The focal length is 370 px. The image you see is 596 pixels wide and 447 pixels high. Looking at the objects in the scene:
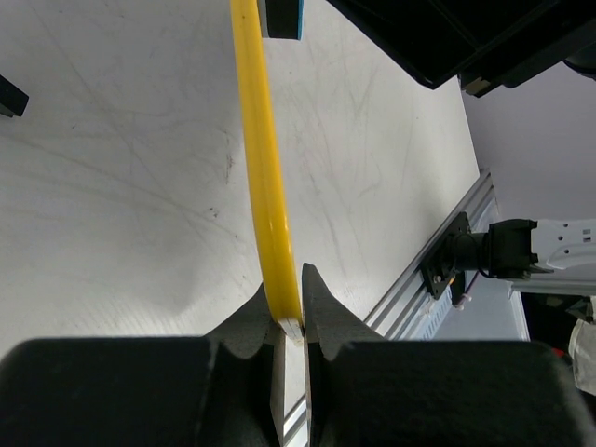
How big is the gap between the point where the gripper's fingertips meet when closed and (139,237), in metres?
0.16

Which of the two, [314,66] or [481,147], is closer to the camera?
[314,66]

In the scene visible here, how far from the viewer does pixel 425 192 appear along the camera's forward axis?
0.59 meters

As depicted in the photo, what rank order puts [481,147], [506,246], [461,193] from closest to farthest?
1. [506,246]
2. [461,193]
3. [481,147]

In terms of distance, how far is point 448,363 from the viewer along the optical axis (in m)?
0.03

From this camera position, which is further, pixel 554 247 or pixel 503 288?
pixel 503 288

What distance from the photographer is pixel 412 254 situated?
1.793ft

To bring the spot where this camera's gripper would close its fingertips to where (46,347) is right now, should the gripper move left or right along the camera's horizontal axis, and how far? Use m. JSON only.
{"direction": "left", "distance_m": 0.022}

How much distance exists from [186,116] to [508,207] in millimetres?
794

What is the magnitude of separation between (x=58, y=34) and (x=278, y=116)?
0.19 metres

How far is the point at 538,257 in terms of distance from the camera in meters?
0.49

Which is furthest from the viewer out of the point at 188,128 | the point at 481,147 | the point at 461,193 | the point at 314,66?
the point at 481,147

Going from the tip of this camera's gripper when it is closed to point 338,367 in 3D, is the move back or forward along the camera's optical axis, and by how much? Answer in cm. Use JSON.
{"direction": "back", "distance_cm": 10.8}

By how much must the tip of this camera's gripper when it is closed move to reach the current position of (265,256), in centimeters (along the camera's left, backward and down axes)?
(0.5, 8.3, -1.2)

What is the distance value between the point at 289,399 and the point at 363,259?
18.6 centimetres

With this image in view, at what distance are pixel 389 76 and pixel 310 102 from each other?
192 mm

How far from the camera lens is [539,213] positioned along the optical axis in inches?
31.68

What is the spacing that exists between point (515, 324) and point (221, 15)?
0.94m

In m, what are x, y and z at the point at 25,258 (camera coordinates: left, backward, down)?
(0.161, -0.211, 0.017)

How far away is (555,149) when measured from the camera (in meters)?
0.73

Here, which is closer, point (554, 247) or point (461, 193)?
point (554, 247)

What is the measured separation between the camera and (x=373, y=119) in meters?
0.49

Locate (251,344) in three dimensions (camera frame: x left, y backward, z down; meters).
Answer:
(0.010, -0.072, 0.023)

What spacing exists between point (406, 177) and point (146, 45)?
15.44 inches

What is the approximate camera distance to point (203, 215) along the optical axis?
0.972ft

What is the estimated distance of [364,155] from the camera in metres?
0.47

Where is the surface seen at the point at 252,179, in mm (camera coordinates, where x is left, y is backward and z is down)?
(9, -67, -9)
